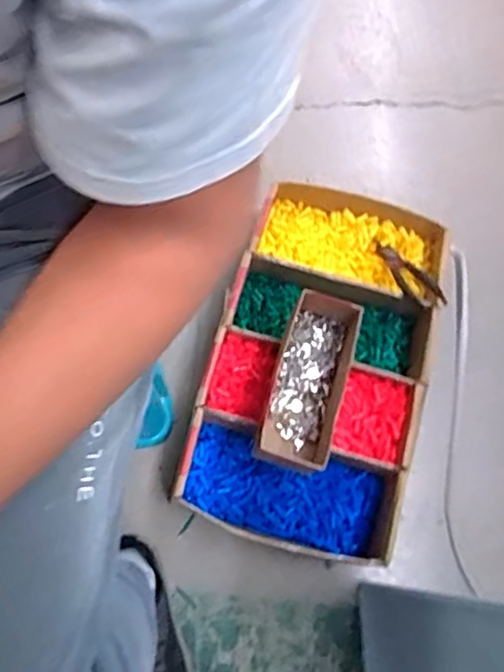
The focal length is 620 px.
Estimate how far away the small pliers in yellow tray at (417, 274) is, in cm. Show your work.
Edges: (375, 250), (447, 303)
Physical size: about 13.5 cm
Apparent size = sqrt((447 - 375)^2 + (303 - 250)^2) = 89 px
Distance = focal length * physical size / apparent size = 620 * 13.5 / 89 = 94.0 cm
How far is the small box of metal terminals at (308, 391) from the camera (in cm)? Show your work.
Edges: (330, 295), (286, 466)
Physical size: about 23.6 cm
Apparent size = sqrt((330 - 286)^2 + (466 - 295)^2) = 177 px
Distance = focal length * physical size / apparent size = 620 * 23.6 / 177 = 82.7 cm
